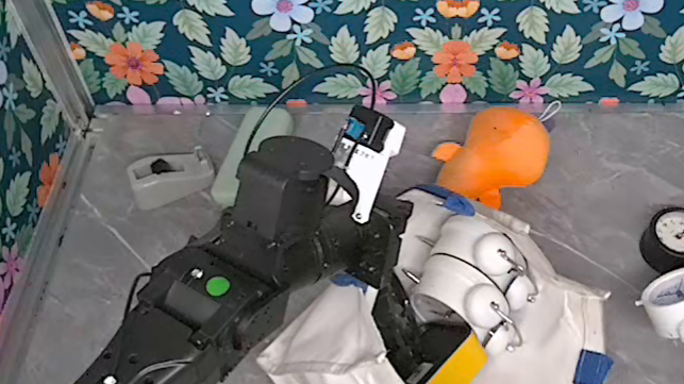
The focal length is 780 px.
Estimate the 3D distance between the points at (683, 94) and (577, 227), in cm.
32.9
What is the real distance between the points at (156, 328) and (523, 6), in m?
0.78
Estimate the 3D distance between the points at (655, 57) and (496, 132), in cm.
30.4
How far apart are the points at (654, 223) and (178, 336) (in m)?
0.72
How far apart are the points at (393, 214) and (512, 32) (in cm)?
58.6
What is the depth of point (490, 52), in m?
1.19
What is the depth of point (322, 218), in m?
0.64
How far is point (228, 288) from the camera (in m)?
0.53
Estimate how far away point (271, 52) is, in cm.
118.8
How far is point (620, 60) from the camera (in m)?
1.21
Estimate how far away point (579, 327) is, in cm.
85.7
